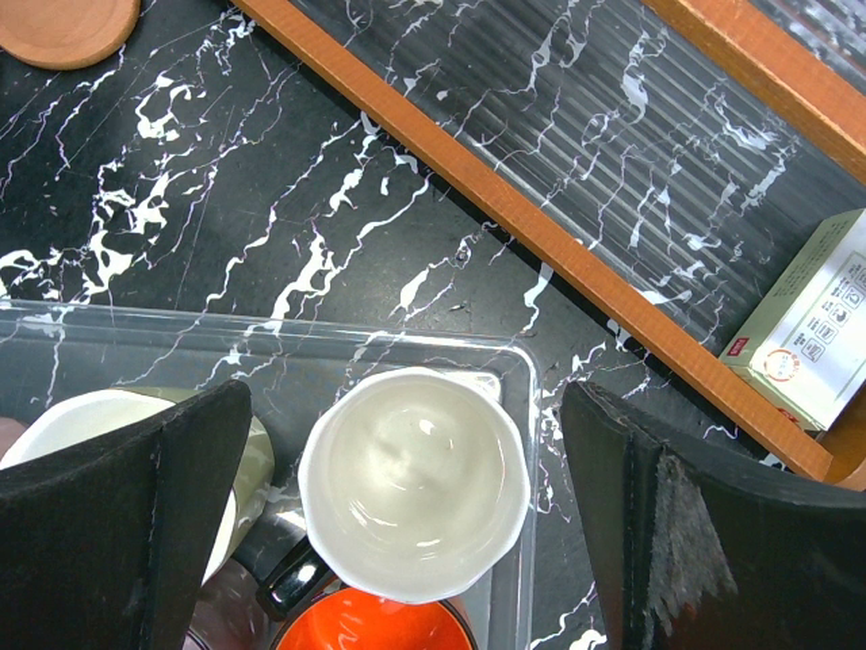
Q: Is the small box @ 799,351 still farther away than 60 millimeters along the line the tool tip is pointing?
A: Yes
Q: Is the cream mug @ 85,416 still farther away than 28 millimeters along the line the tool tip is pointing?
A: No
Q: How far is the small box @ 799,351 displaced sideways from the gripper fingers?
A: Right 20.3 centimeters
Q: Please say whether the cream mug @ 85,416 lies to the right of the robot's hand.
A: No
